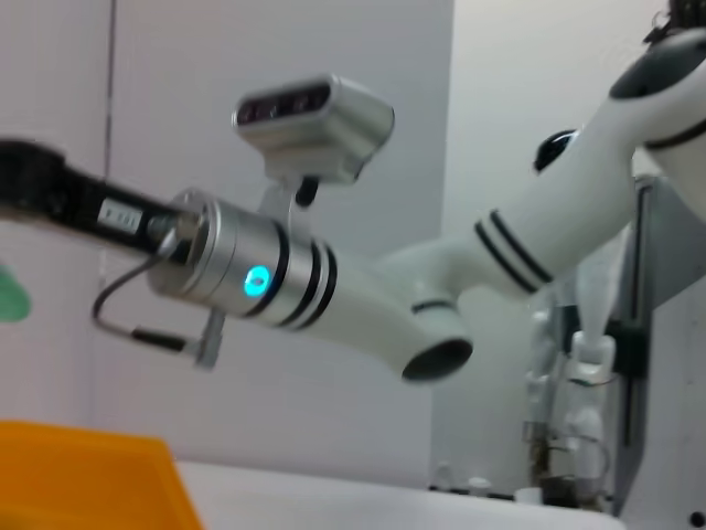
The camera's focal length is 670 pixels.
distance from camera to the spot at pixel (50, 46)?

Approx. 696 mm

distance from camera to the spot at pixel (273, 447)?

Approx. 793 mm

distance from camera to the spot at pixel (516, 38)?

Approx. 2470 mm

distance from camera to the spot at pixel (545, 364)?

Approx. 2285 mm

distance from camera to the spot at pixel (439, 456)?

Approx. 2513 mm

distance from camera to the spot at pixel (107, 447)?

Approx. 459 mm

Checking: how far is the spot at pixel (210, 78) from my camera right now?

Approx. 800 mm

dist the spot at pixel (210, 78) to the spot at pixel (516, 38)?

Approx. 1945 mm

